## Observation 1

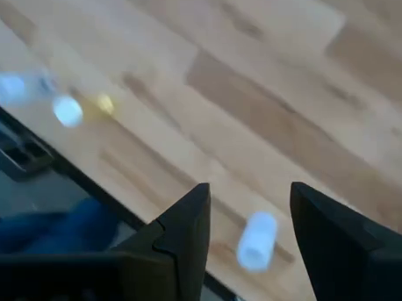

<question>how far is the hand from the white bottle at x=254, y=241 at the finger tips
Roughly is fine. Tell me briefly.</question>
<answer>The white bottle at x=254, y=241 is 17 cm away.</answer>
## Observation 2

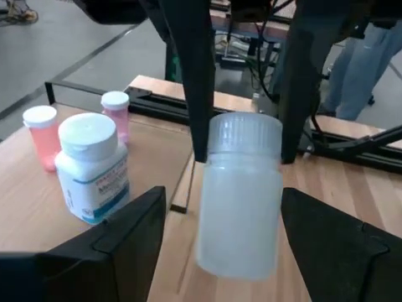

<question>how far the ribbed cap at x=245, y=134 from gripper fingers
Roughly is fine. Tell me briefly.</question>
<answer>About 3 cm straight-line.</answer>
